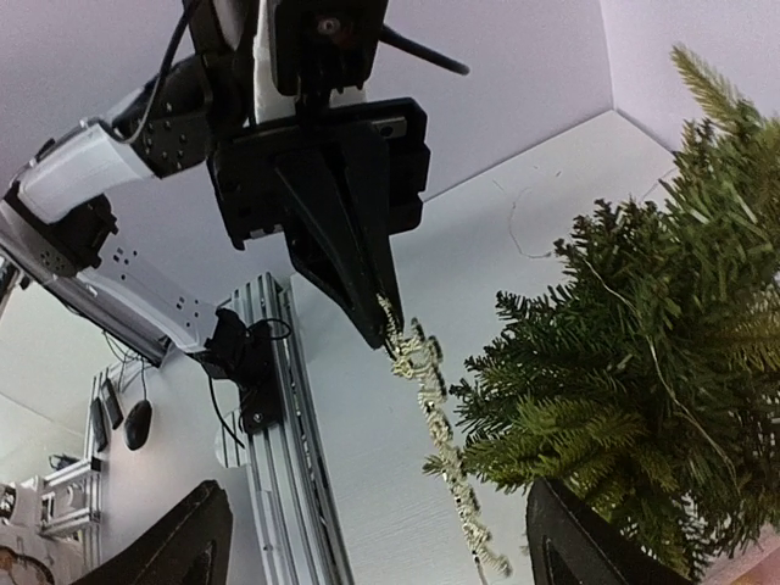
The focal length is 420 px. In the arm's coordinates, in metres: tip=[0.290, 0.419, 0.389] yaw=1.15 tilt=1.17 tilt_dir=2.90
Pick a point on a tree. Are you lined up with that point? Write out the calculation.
Tree: at (627, 384)
Spot straight below the gripper: (521, 549)
Gap right in the image ≈ 0.088 m
Gap up in the image ≈ 0.057 m
Image right, in the arm's axes = (cos(yaw), sin(yaw)) = (cos(1.15), sin(1.15)) = (0.408, 0.913)
Image up, in the arm's axes = (-sin(yaw), cos(yaw)) = (-0.913, 0.408)
Move = gap right · image right + gap up · image up = 0.088 · (0.408, 0.913) + 0.057 · (-0.913, 0.408) = (-0.016, 0.104) m
New position = tip + move = (0.290, 0.419) + (-0.016, 0.104) = (0.274, 0.523) m
Distance to move = √((-0.016)² + 0.104²) = 0.105 m
Lined up (within 0.02 m)? 0.105 ≥ 0.02, so no
